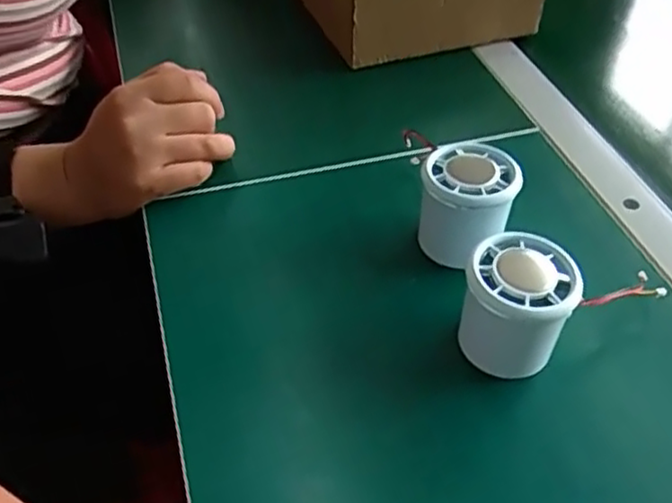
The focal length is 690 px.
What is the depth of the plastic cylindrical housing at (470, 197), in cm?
41.5
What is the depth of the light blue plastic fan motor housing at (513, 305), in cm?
37.1
